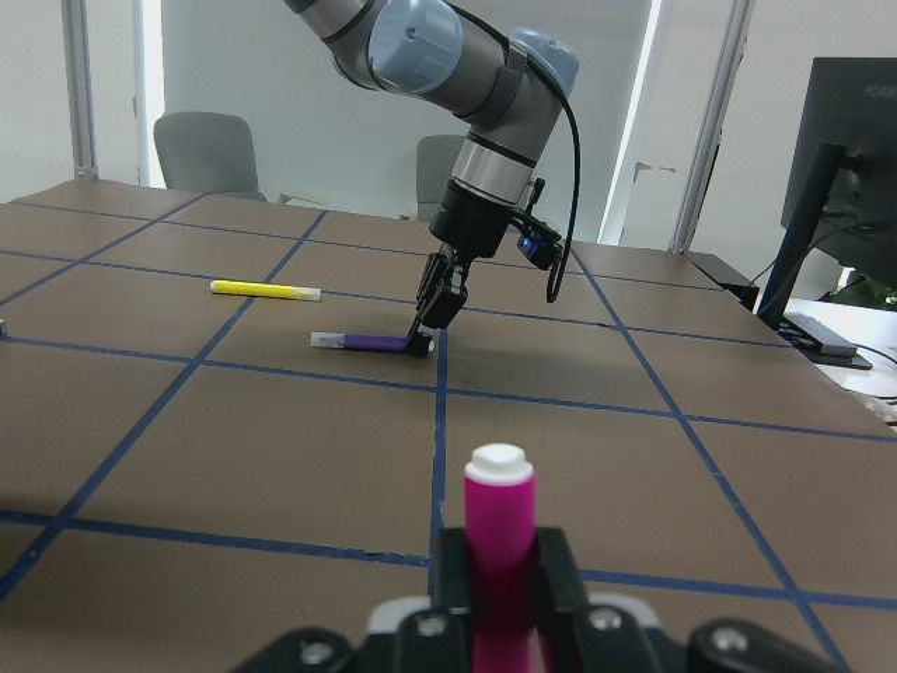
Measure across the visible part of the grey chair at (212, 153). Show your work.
Real size ≈ 28.3 cm
Endpoints: (156, 148), (253, 157)
Apparent size = sqrt((253 - 156)^2 + (157 - 148)^2) = 97 px
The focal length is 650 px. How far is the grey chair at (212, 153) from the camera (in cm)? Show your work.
Depth = focal length * real size / apparent size = 650 * 28.3 / 97 = 189.6 cm
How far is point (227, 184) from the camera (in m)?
2.00
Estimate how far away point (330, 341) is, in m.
0.69
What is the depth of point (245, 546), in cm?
41.0
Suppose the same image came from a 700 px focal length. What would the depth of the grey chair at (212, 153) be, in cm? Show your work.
Depth = focal length * real size / apparent size = 700 * 28.3 / 97 = 204.2 cm
